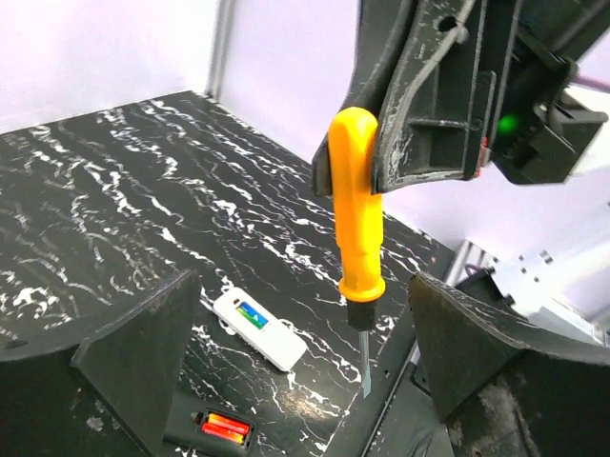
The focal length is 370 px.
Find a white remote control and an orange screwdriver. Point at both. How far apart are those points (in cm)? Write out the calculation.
White remote control: at (254, 324), depth ≈ 48.3 cm
Orange screwdriver: at (358, 209), depth ≈ 13.3 cm
Gap across the image ≈ 15.4 cm
Depth gap = 48.3 − 13.3 = 35.0 cm
Straight-line distance = √(gap across the image² + depth gap²) = √(15.4² + 35.0²) = 38.2 cm
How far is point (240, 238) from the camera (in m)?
0.613
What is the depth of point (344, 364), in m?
0.505
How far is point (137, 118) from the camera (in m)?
0.768
